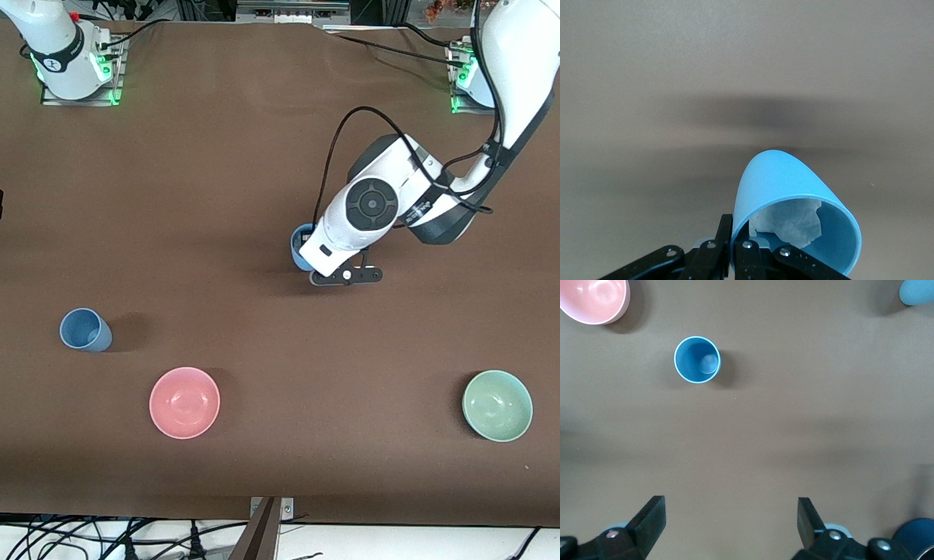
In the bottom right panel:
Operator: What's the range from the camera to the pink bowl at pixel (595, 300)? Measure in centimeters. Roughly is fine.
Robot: 44 cm
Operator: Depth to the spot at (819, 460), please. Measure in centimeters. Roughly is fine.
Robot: 54 cm
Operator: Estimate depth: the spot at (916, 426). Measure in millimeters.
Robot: 521 mm
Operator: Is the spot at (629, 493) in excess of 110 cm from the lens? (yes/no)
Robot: no
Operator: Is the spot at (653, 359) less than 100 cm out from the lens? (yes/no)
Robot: yes
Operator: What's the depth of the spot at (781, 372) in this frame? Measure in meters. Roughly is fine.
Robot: 0.49 m
